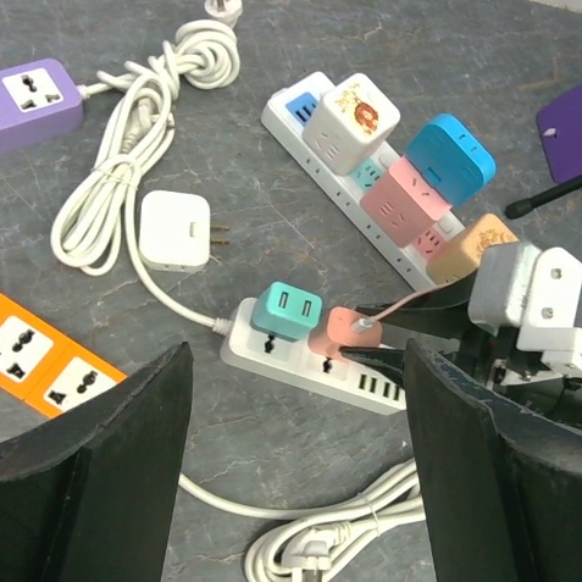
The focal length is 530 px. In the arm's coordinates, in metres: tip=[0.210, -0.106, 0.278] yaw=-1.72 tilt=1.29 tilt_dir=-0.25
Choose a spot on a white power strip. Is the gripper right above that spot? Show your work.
White power strip: pixel (349, 383)
Going straight down, the gripper lands at: (181, 451)
Error right in the image ≈ 0.123 m
Error up in the image ≈ 0.052 m
Image right, in the arm's axes = (cos(yaw), sin(yaw)) = (cos(-1.72), sin(-1.72)) = (-0.149, -0.989)
Image up, in the arm's axes = (-sin(yaw), cos(yaw)) = (0.989, -0.149)
Move = error right × image right + error up × image up = 0.123 × (-0.149, -0.989) + 0.052 × (0.989, -0.149) = (0.033, -0.129) m
New position = tip + move = (0.210, -0.106) + (0.033, -0.129) = (0.243, -0.235) m
Length of the move = √(0.033² + (-0.129)²) = 0.133 m
Lined up (within 0.02 m)? 0.133 ≥ 0.02, so no
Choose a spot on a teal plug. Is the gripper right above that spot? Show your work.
Teal plug: pixel (288, 308)
Going straight down, the gripper lands at: (181, 451)
Error right in the image ≈ 0.057 m
Error up in the image ≈ 0.091 m
Image right, in the arm's axes = (cos(yaw), sin(yaw)) = (cos(-1.72), sin(-1.72)) = (-0.149, -0.989)
Image up, in the arm's axes = (-sin(yaw), cos(yaw)) = (0.989, -0.149)
Move = error right × image right + error up × image up = 0.057 × (-0.149, -0.989) + 0.091 × (0.989, -0.149) = (0.082, -0.070) m
New position = tip + move = (0.210, -0.106) + (0.082, -0.070) = (0.292, -0.176) m
Length of the move = √(0.082² + (-0.070)²) = 0.108 m
Lined up (within 0.02 m)? 0.108 ≥ 0.02, so no
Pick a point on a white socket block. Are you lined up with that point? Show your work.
White socket block: pixel (353, 121)
Going straight down, the gripper lands at: (181, 451)
Error right in the image ≈ 0.106 m
Error up in the image ≈ 0.255 m
Image right, in the arm's axes = (cos(yaw), sin(yaw)) = (cos(-1.72), sin(-1.72)) = (-0.149, -0.989)
Image up, in the arm's axes = (-sin(yaw), cos(yaw)) = (0.989, -0.149)
Move = error right × image right + error up × image up = 0.106 × (-0.149, -0.989) + 0.255 × (0.989, -0.149) = (0.236, -0.143) m
New position = tip + move = (0.210, -0.106) + (0.236, -0.143) = (0.446, -0.249) m
Length of the move = √(0.236² + (-0.143)²) = 0.276 m
Lined up (within 0.02 m)? 0.276 ≥ 0.02, so no
